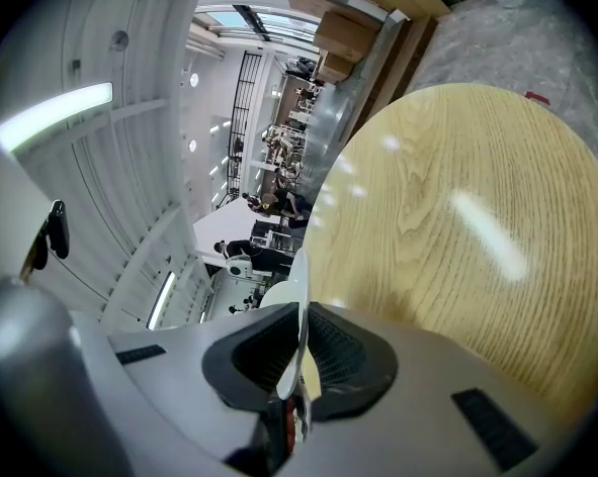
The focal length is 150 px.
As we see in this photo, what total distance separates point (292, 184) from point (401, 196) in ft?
13.29

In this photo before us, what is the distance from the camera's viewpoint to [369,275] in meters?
0.19

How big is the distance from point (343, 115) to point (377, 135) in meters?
2.09

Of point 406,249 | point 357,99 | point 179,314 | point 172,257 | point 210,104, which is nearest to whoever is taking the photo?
point 406,249

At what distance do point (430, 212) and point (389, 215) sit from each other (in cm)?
5.7

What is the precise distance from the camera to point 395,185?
16.7 cm

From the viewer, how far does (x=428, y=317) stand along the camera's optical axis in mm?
99

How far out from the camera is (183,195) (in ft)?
7.98

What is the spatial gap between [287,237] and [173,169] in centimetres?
256.0

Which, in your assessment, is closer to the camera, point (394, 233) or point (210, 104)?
point (394, 233)

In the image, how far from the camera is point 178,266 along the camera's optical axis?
124.83 inches

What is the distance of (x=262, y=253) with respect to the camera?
259.2 cm

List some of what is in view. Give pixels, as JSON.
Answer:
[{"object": "table", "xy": [465, 229]}]

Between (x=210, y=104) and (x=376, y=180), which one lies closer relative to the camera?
(x=376, y=180)

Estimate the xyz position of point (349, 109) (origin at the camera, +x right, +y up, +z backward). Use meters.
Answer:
(0.625, 1.611, -1.497)

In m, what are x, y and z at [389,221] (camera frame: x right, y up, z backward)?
(0.111, 0.020, -0.171)

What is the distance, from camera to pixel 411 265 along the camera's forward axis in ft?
0.43

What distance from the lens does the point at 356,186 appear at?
0.26 meters
